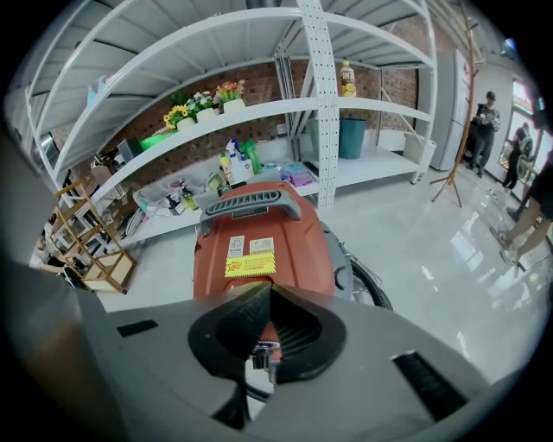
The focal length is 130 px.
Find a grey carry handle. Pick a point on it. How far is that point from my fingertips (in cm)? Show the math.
Where the fingertips would meet: at (264, 281), depth: about 10.7 cm
Grey carry handle: at (256, 203), depth: about 15.9 cm
Forward = object depth - fingertip depth = 15.9 - 10.7 = 5.2 cm
Right of the fingertips: about -1.3 cm
Down from the fingertips: about -7.4 cm
Straight-line distance = sqrt(forward^2 + right^2 + down^2) = sqrt(5.2^2 + (-1.3)^2 + (-7.4)^2) = 9.1 cm
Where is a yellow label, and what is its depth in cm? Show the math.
Location: (260, 262)
Edge pixels: (248, 254), (250, 276)
Apparent span = sqrt((250 - 248)^2 + (276 - 254)^2) = 22 px
True span: about 2.5 cm
Distance from the camera = focal length * true span / apparent span = 130 * 2.5 / 22 = 14.8 cm
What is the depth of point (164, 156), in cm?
96.5
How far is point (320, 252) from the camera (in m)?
0.16
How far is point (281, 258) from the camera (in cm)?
14.4
